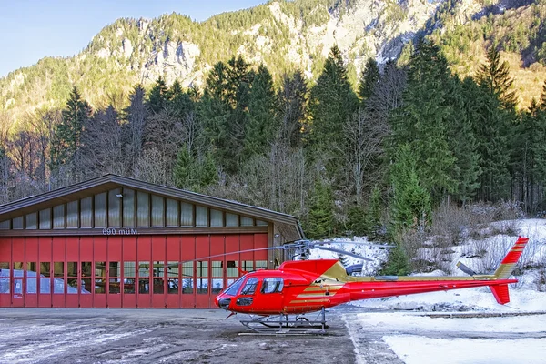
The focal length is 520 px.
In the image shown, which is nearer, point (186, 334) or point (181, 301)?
point (186, 334)

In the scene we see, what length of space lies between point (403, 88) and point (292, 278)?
33741mm

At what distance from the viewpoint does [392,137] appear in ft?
133

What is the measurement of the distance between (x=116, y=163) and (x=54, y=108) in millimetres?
30954

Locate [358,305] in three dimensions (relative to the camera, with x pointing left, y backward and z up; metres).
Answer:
(-3.80, -22.98, -5.45)

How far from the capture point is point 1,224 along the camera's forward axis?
73.8 feet

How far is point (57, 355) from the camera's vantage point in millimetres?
11039

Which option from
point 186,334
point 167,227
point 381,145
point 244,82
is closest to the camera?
point 186,334

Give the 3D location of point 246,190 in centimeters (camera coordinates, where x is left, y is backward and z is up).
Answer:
(203, -3938, -65)

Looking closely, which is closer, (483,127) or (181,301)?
(181,301)

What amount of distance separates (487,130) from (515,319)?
114ft

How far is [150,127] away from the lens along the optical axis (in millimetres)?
52156

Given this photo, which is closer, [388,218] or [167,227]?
[167,227]

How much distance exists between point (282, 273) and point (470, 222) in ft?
56.0

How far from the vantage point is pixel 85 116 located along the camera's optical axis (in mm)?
57438

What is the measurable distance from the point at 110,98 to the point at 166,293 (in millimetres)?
44821

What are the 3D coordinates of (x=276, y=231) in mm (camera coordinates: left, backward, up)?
(-129, -21000, -2002)

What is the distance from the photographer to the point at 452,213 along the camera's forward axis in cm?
2923

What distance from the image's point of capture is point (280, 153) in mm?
42938

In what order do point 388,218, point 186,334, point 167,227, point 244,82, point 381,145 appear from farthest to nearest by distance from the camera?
point 244,82
point 381,145
point 388,218
point 167,227
point 186,334

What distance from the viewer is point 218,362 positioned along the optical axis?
10227mm

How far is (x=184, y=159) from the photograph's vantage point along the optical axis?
40781mm

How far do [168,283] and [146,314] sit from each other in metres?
2.51
